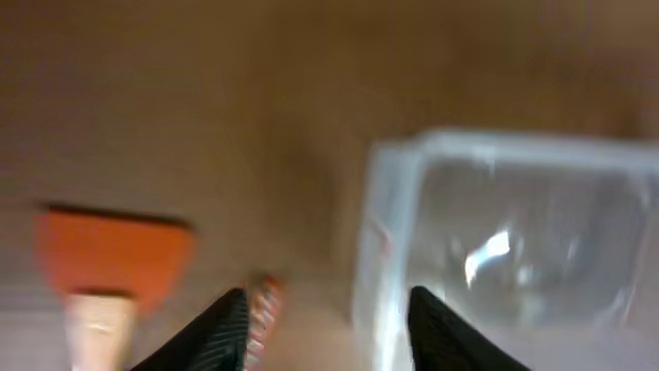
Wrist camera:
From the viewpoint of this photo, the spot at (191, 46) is 8.8 inches away.
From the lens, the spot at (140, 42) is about 8.6 inches away.
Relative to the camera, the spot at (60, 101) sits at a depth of 8.5 inches.
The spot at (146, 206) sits 9.3 inches from the camera.
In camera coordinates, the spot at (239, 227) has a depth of 9.9 inches.
